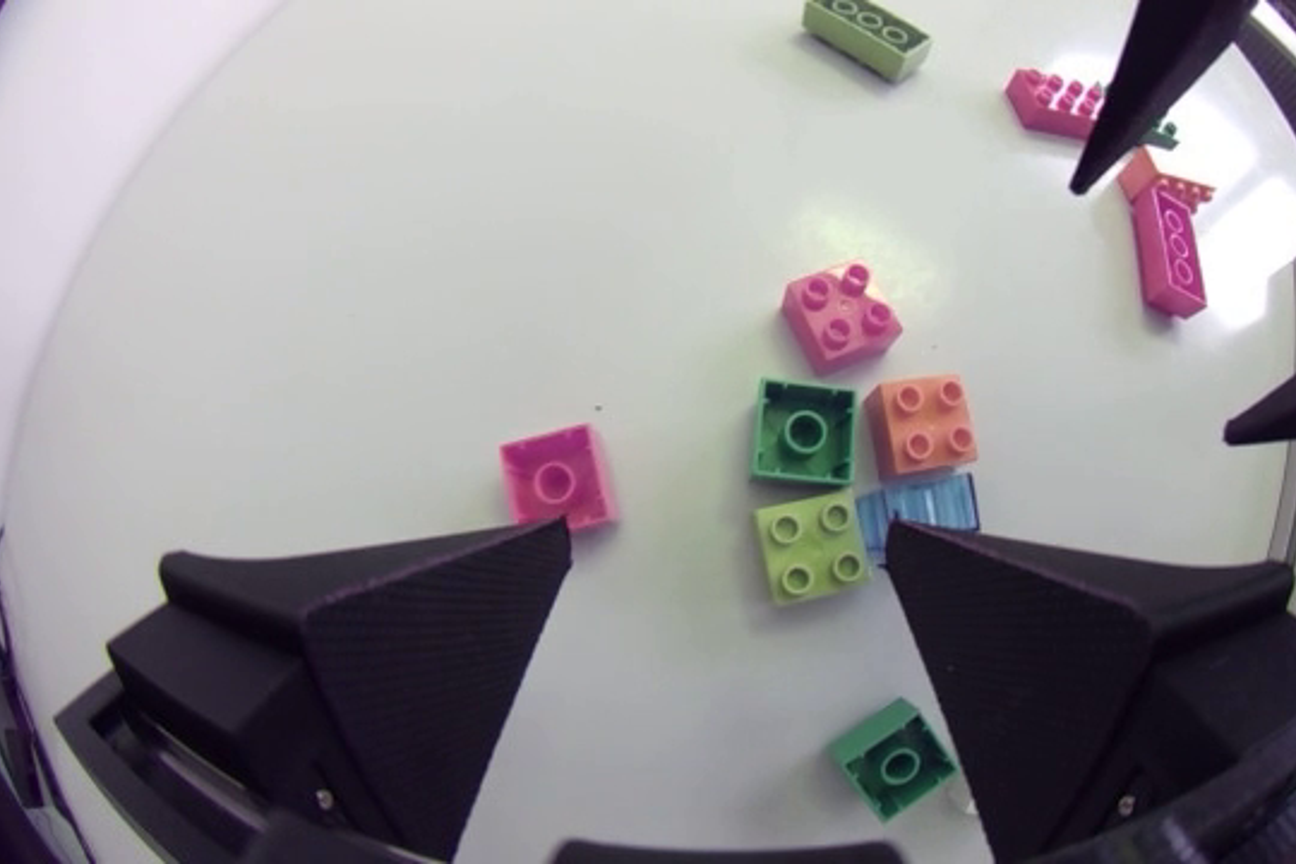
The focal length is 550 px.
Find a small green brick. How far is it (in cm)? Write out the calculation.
Position in the image: (805, 529)
Edges: (801, 499), (822, 596)
Apparent size = √((822 - 801)² + (596 - 499)²) = 99 px
Actual size ≈ 3.1 cm
Depth = focal length · actual size / apparent size = 550 · 3.1 / 99 = 17.2 cm
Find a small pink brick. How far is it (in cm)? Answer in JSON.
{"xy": [553, 464], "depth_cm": 16.3}
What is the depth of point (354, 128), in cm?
23.1
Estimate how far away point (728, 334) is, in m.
0.199
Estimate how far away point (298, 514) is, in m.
0.175
